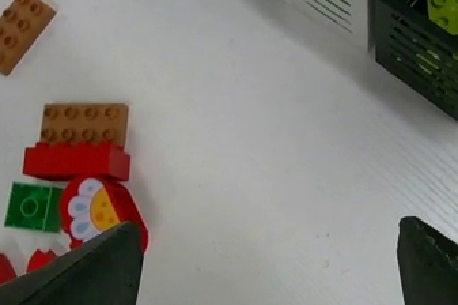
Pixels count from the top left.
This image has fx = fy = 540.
Question: How wide should I open the fingers to get around the green brick at [33, 204] (m)? Round it. Leave out the unit.
Answer: 0.04

